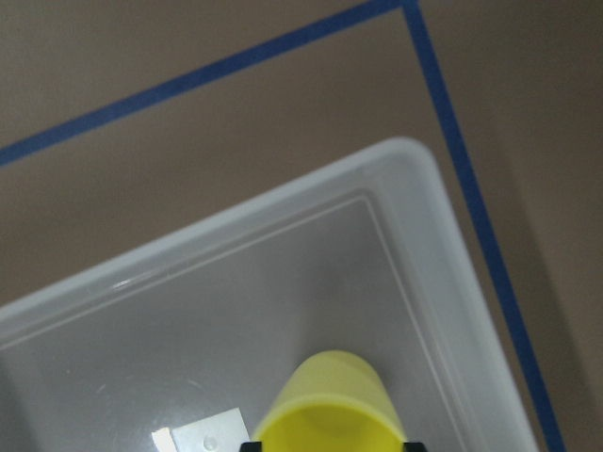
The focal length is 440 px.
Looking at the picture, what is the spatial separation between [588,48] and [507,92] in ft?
0.173

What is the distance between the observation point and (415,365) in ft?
0.869

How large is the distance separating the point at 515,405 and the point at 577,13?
0.224m

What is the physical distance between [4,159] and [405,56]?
0.251 m

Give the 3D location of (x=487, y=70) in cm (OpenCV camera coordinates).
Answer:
(10.8, -9.2, 25.5)

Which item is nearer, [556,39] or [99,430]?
[556,39]

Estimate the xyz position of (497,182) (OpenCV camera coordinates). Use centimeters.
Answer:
(11.5, -2.7, 25.8)

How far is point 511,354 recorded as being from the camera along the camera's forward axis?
0.864 ft

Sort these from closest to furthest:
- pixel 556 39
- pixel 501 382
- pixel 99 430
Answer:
pixel 501 382 < pixel 556 39 < pixel 99 430

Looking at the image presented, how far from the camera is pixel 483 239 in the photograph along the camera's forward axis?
0.260 meters

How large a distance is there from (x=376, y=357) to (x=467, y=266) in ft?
0.400

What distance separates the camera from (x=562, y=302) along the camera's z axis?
0.260 metres

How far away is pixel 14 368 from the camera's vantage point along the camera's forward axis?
274 millimetres

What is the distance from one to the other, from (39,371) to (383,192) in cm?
24.1

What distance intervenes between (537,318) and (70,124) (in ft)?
1.000

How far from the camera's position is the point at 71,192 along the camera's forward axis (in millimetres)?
268

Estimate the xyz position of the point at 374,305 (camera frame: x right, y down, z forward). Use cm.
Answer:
(4.4, 4.6, 26.4)

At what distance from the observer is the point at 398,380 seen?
26.6cm

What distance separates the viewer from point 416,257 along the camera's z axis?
261 millimetres

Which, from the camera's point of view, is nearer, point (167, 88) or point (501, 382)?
point (501, 382)

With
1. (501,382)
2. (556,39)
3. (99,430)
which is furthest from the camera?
(99,430)

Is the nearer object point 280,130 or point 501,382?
point 501,382

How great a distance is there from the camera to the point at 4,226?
271 mm
